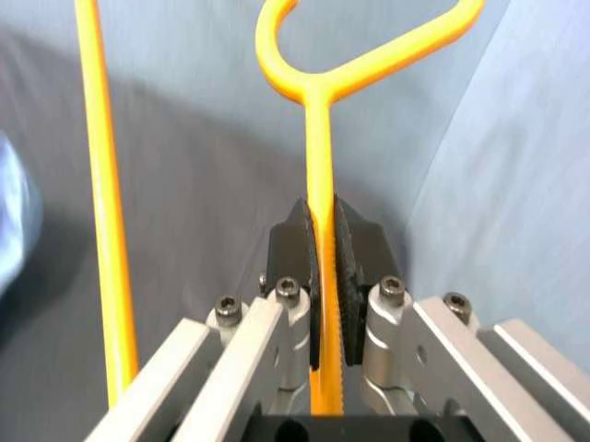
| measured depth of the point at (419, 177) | 387 millimetres. |
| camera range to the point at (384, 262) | 98 millimetres. |
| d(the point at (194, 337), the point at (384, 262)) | 61 millimetres. |
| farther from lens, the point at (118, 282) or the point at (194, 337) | The point at (118, 282). |
